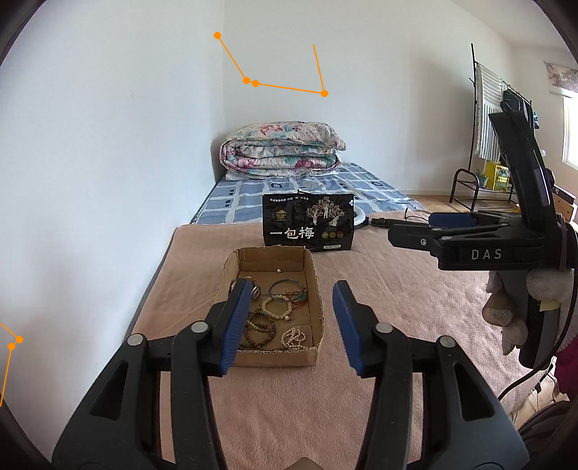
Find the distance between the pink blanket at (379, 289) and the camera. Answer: Relative to the camera, the pink blanket at (379, 289) sits at a depth of 44.8 cm.
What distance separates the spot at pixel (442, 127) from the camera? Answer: Along the camera's viewing axis, the spot at pixel (442, 127) is 168.8 cm out.
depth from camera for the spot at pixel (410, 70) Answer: From where the picture was taken, the spot at pixel (410, 70) is about 142.9 cm away.
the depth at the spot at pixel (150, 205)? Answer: Seen from the camera, the spot at pixel (150, 205) lies at a depth of 50.2 cm.
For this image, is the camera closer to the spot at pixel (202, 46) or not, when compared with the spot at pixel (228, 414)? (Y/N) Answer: N
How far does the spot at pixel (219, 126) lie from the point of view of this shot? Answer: The depth of the spot at pixel (219, 126) is 135.9 cm.
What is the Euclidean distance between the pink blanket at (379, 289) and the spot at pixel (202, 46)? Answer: Taking depth into account, the pink blanket at (379, 289) and the spot at pixel (202, 46) are 126.9 cm apart.
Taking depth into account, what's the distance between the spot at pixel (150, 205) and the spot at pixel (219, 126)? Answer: Going straight from the spot at pixel (150, 205) to the spot at pixel (219, 126) covers 107.1 cm.
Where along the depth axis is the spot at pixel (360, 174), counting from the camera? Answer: The depth of the spot at pixel (360, 174) is 141.8 cm.
